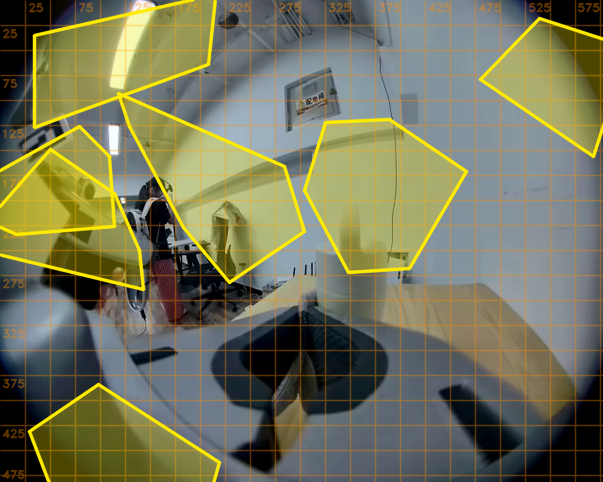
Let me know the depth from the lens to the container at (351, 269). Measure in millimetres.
approx. 85mm

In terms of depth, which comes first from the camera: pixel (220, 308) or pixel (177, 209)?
pixel (220, 308)

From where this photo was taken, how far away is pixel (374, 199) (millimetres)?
approx. 841mm

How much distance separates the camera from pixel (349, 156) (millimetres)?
approx. 868mm

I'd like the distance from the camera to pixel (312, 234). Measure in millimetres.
approx. 1183mm

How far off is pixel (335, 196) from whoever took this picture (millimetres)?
approx. 962mm

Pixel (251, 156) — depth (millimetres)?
approx. 1222mm

